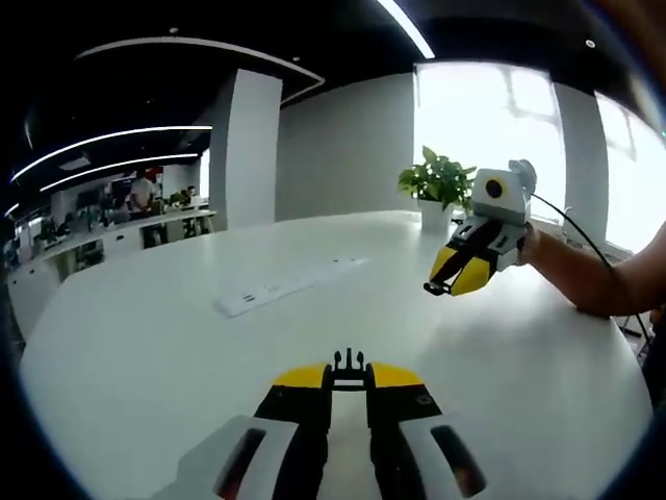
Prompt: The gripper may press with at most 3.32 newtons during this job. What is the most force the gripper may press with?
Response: It may press with at most 3.32 newtons.

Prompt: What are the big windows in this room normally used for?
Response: Letting in daylight

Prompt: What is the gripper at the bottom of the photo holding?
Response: It isn't holding anything.

Prompt: Find the distance between the spot near (350, 361) and the camera. I need it in centimeters. Leave out the unit.
Response: 13.0

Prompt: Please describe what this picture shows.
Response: An office with a white table that has a long white strip and a potted plant on it, a black and yellow gripper at the bottom, and a similar device at the end of a person's arm on the right.

